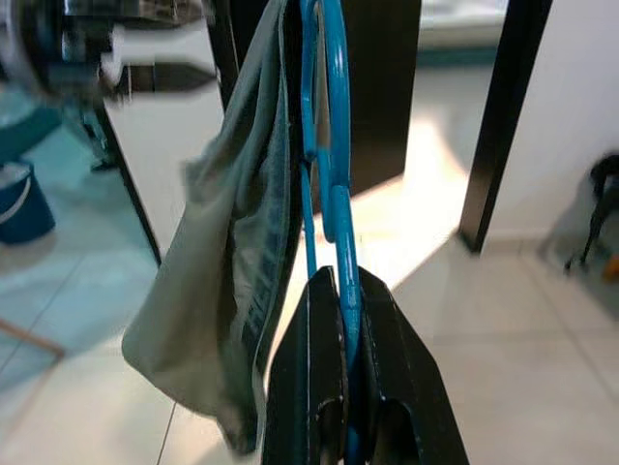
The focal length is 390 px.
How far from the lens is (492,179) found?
111.7 cm

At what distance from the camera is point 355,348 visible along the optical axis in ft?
0.245

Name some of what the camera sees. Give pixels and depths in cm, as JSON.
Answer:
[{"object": "blue bar", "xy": [340, 96], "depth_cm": 9.8}]

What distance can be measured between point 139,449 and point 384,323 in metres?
1.058

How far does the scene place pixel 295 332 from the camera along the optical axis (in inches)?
2.92

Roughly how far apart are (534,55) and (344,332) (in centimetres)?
111.2

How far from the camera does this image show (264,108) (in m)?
0.155

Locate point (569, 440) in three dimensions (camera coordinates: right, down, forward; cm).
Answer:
(56.9, 46.5, 85.3)

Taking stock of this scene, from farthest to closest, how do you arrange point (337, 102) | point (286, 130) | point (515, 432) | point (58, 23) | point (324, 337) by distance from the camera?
1. point (515, 432)
2. point (58, 23)
3. point (286, 130)
4. point (337, 102)
5. point (324, 337)

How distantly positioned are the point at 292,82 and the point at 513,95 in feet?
3.454

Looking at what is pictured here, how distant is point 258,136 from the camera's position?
0.162 metres

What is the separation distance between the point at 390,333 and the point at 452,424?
0.018 metres

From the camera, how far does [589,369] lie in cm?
94.6

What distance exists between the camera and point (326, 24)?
4.15 inches

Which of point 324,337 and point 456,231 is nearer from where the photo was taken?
point 324,337

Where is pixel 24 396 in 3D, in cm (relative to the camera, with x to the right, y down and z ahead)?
(-74.4, 44.4, 102.3)

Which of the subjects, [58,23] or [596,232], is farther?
[596,232]

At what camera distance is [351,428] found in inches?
2.79
